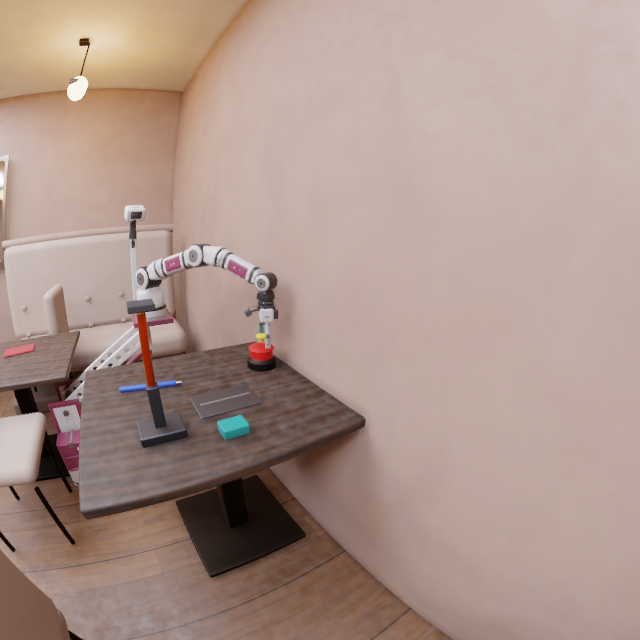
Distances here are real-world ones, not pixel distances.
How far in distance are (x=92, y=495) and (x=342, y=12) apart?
1.638 metres

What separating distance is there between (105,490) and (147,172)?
331.9 cm

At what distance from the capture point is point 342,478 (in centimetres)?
108.1

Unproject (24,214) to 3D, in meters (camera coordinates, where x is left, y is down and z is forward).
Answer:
(3.076, -1.098, 2.001)

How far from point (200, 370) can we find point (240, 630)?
1.090m

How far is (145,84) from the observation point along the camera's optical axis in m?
2.264

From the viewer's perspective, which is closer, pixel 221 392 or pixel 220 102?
pixel 221 392

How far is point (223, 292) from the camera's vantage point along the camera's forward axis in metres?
1.846

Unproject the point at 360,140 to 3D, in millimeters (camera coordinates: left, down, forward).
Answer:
(-117, -521, 782)

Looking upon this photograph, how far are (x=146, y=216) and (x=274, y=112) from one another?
2.476m

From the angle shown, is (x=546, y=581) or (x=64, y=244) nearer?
(x=546, y=581)

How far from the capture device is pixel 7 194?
5.900 feet

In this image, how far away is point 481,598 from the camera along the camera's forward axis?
1.880 feet

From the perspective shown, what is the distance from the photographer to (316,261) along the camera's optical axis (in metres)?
1.033

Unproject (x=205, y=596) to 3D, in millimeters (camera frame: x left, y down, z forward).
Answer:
(466, 1125, 828)

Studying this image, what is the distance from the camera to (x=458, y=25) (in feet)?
1.449

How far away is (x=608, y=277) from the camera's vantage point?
0.361 m

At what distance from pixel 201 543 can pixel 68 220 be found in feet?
10.565

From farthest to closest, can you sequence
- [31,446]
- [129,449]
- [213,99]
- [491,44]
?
1. [213,99]
2. [31,446]
3. [129,449]
4. [491,44]

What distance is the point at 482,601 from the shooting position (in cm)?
56.8

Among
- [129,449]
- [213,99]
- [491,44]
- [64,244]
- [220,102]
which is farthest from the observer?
[64,244]

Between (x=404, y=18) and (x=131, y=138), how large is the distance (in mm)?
3224
